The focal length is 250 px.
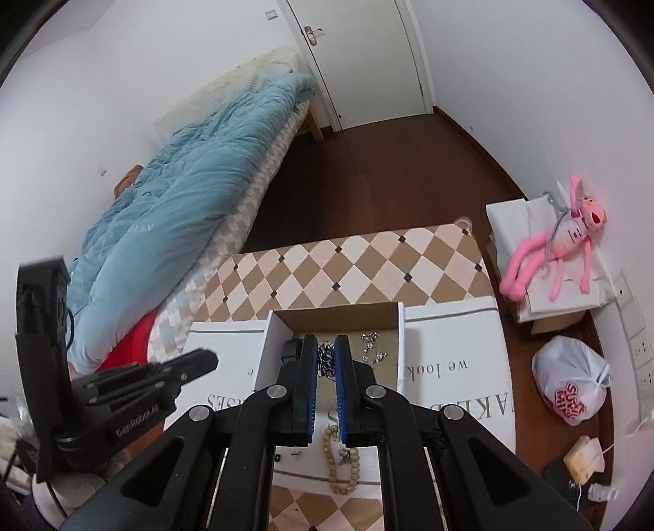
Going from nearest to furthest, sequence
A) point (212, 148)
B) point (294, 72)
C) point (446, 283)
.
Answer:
point (446, 283)
point (212, 148)
point (294, 72)

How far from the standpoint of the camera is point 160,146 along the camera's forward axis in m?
1.967

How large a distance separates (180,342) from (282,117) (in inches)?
44.15

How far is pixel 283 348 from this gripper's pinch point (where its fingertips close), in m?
0.247

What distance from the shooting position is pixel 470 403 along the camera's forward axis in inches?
9.78

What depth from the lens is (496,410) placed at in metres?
0.228

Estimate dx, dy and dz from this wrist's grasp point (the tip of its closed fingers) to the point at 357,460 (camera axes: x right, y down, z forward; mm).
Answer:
(40, 190, 123)

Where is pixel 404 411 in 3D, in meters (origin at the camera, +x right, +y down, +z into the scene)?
(0.023, 0.039, 0.064)

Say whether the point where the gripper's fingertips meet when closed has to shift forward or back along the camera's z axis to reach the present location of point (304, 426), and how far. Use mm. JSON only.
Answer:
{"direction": "back", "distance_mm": 65}

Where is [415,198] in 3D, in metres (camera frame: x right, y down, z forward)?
(0.453, -0.402, 1.167)

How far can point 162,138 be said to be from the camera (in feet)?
6.199

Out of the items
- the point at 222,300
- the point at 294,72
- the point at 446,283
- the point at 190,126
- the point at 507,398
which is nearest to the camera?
the point at 507,398

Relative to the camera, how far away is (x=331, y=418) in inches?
11.79

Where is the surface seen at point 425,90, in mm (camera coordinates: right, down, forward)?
(865, -1617, 1587)

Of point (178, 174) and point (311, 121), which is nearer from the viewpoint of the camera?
point (178, 174)

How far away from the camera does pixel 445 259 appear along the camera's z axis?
1.265 feet

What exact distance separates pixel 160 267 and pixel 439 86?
2.158m

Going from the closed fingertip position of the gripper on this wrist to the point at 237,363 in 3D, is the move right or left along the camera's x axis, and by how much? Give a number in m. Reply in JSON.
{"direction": "left", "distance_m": 0.152}

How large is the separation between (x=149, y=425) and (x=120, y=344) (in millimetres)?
543

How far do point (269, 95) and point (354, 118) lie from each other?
1.051 m

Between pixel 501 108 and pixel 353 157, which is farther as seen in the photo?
pixel 353 157

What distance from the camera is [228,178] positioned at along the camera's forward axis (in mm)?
659

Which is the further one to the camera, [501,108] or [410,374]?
[501,108]

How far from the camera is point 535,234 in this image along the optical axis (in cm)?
59.3

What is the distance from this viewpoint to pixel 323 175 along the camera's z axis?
1578 millimetres

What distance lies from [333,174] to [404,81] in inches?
45.51

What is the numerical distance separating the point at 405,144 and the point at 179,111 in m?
2.043
